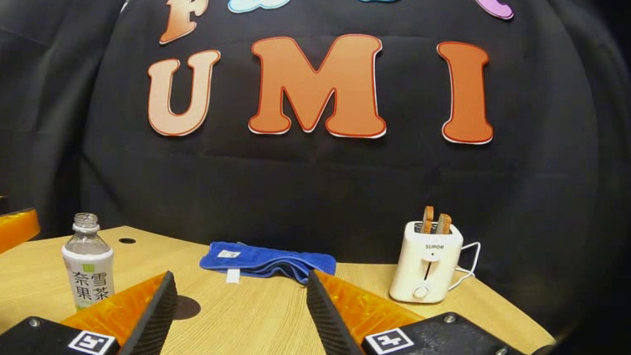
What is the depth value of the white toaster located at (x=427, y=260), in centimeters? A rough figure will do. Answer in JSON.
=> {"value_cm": 42}
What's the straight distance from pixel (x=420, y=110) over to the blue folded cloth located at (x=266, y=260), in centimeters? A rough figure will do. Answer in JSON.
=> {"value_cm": 54}
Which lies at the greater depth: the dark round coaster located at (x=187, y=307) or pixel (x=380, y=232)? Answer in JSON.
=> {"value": "pixel (x=380, y=232)"}
